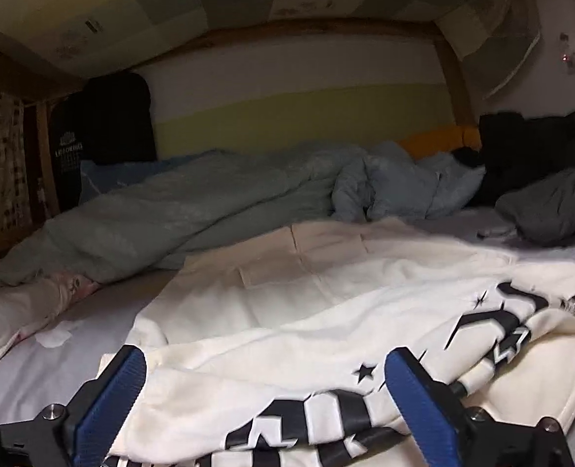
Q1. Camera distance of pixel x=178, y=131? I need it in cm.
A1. The depth is 118.2 cm.

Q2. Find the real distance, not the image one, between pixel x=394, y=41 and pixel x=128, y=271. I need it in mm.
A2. approx 1570 mm

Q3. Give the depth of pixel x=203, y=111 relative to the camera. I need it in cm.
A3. 118.8 cm.

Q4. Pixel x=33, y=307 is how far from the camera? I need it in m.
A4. Roughly 0.458 m from the viewpoint.

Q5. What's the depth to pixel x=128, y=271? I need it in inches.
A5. About 28.4 in.

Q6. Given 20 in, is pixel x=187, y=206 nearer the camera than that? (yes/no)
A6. no

